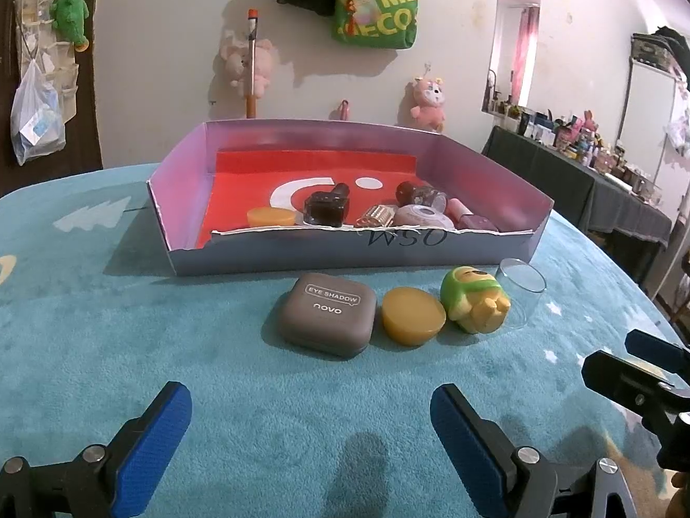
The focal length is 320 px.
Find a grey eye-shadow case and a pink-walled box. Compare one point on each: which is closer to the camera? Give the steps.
Grey eye-shadow case: at (326, 314), depth ≈ 16.0 cm
Pink-walled box: at (354, 263), depth ≈ 21.6 cm
Compare the depths: 16.0 < 21.6
Closer to the camera: grey eye-shadow case
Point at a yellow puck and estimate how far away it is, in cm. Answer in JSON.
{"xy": [414, 315], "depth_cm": 16.7}
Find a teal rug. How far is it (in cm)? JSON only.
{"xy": [103, 357], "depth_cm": 14.7}
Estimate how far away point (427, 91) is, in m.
1.048
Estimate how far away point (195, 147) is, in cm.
27.7
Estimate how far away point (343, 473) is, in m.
0.115
